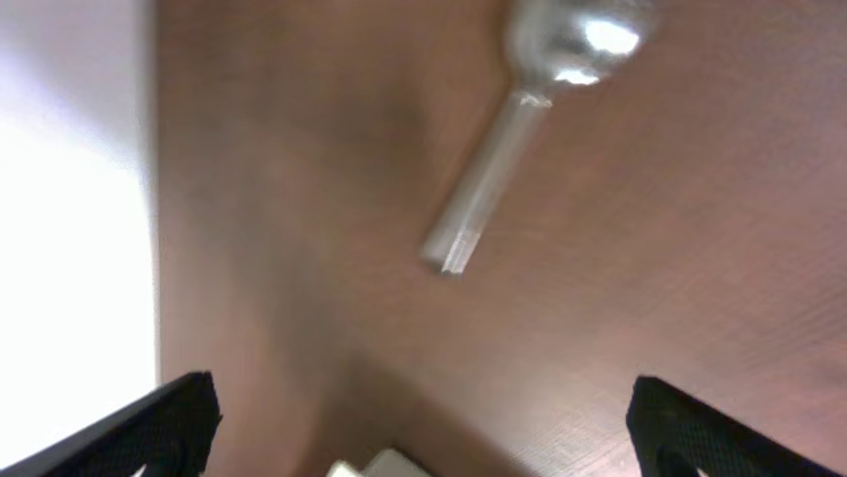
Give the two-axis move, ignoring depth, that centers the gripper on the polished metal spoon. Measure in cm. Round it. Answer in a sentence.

You point straight at the polished metal spoon after moving 6 centimeters to the right and 7 centimeters up.

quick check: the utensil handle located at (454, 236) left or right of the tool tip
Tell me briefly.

The utensil handle lies to the gripper's right.

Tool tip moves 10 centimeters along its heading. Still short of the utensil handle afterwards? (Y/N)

Y

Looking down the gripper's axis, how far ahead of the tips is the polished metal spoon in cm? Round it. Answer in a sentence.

Along the gripper's pointing direction, the polished metal spoon lies ahead of the fingertips by 12 centimeters.

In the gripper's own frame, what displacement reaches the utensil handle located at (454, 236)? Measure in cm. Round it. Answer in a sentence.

Move 2 centimeters to the right, 3 centimeters down and 15 centimeters forward.

